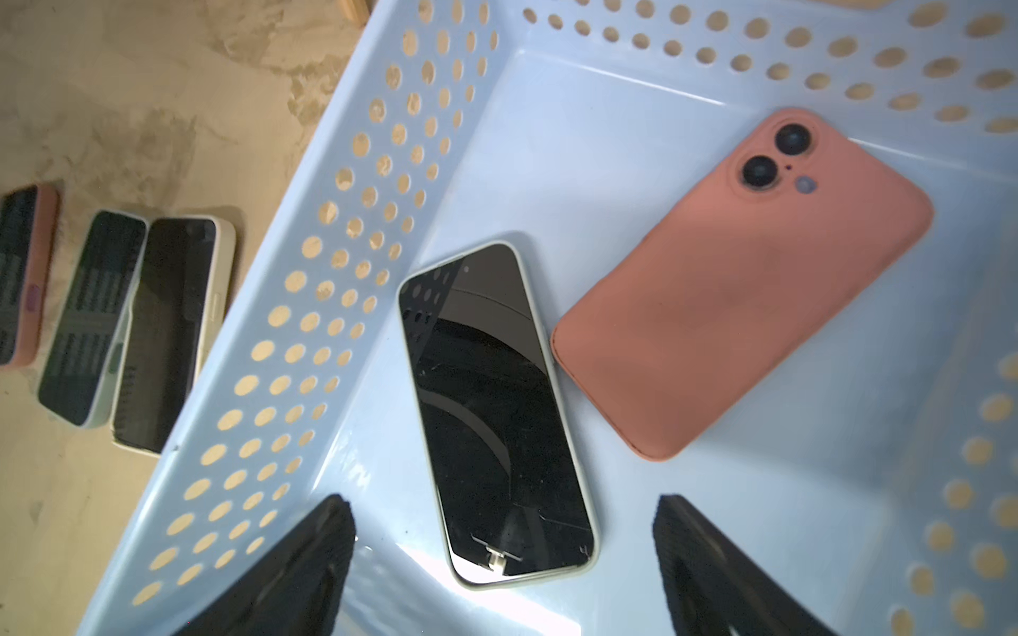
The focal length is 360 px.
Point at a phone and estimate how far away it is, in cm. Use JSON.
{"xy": [517, 522], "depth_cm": 16.6}
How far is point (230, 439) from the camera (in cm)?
15.2
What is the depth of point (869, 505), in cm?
14.1
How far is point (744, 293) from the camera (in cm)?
15.5
